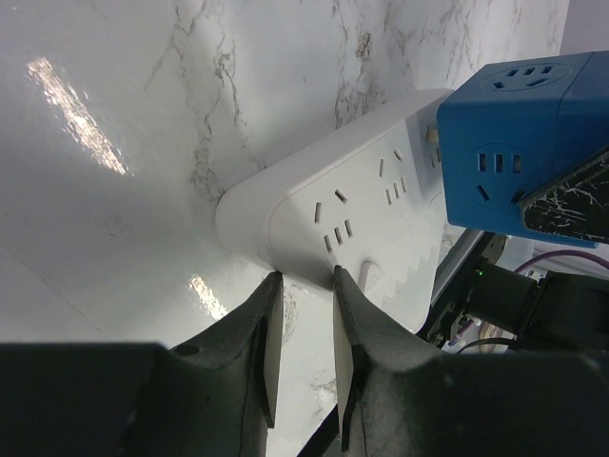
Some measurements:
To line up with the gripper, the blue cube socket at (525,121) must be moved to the left in this image.
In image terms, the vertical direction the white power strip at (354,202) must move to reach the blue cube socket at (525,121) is up.
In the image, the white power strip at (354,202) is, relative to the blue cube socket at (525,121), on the left.
